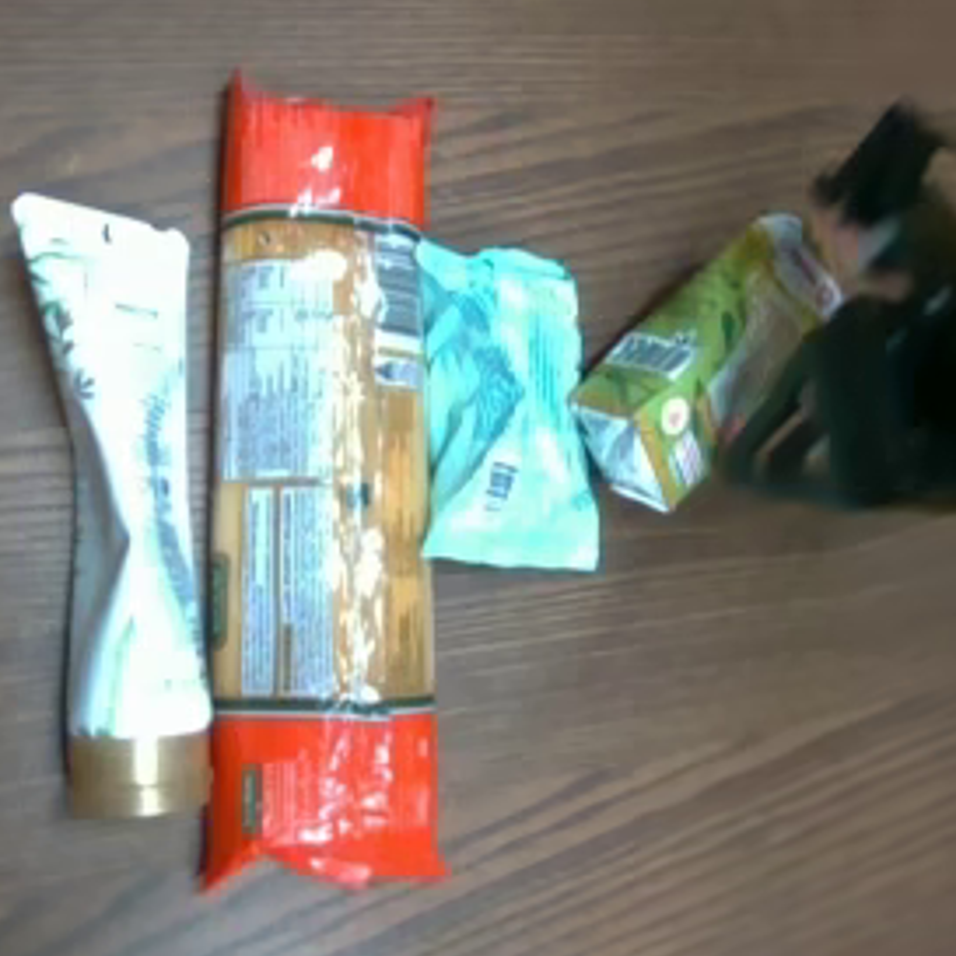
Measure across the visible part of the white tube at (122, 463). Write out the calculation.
True span ≈ 21.2 cm
Endpoints: (99, 211), (156, 814)
Span in pixels = √((156 - 99)² + (814 - 211)²) = 606 px
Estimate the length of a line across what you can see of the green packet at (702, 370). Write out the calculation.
True span ≈ 12.2 cm
Endpoints: (602, 471), (817, 255)
Span in pixels = √((817 - 602)² + (471 - 255)²) = 305 px
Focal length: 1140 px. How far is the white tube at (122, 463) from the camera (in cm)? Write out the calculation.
Distance = focal length · true span / span in pixels = 1140 · 21.2 / 606 = 39.9 cm
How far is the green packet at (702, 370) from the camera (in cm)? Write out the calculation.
Distance = focal length · true span / span in pixels = 1140 · 12.2 / 305 = 45.6 cm
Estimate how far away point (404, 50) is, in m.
0.484
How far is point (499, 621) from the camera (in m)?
0.464
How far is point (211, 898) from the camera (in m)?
0.417
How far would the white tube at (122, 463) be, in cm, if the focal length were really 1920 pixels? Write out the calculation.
Distance = focal length · true span / span in pixels = 1920 · 21.2 / 606 = 67.2 cm
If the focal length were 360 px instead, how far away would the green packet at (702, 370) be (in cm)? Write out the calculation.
Distance = focal length · true span / span in pixels = 360 · 12.2 / 305 = 14.4 cm
